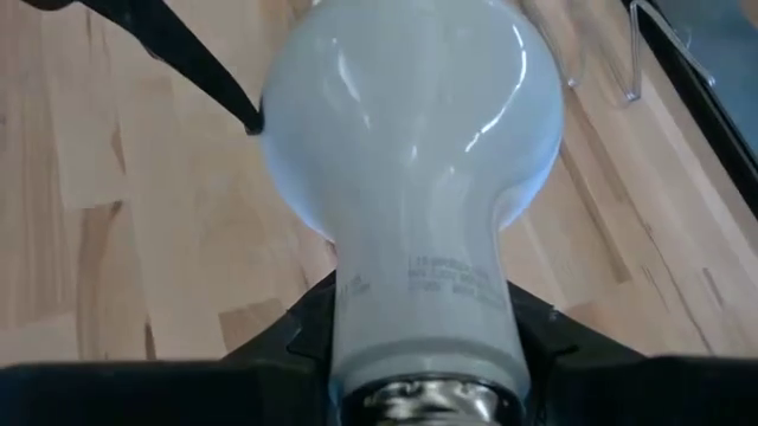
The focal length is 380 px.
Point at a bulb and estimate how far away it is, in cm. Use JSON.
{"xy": [415, 104], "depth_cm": 8.6}
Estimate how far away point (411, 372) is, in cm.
6.0
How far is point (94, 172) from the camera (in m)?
0.30
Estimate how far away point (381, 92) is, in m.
0.09
